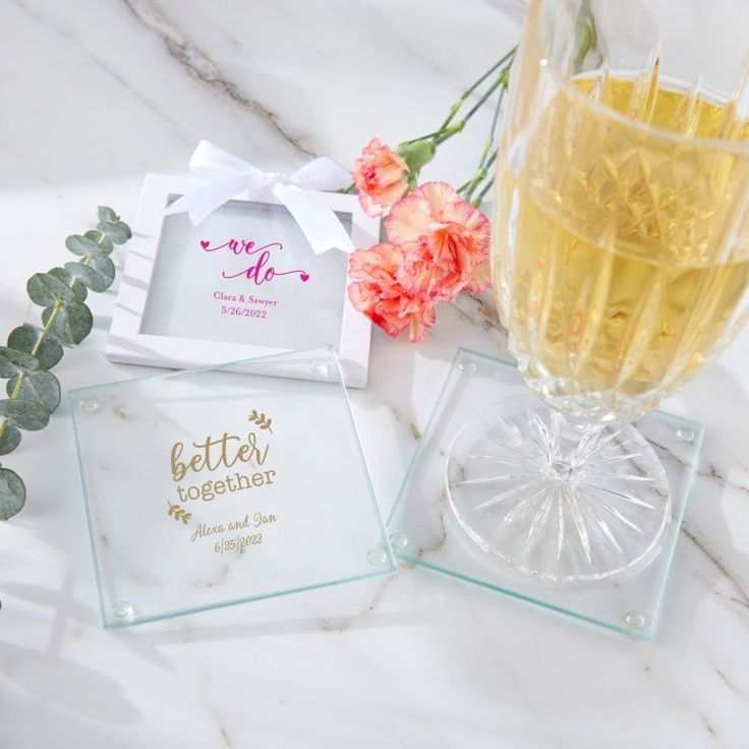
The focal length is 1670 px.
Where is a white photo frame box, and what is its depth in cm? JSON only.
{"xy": [236, 284], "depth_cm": 62.0}
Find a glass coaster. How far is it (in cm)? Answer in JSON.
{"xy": [225, 485], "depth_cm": 57.1}
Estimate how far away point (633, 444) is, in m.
0.603
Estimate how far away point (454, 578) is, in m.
0.563
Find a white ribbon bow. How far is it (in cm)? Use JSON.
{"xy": [279, 185], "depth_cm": 64.3}
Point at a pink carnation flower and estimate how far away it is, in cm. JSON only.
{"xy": [443, 238], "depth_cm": 58.7}
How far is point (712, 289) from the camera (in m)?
0.487
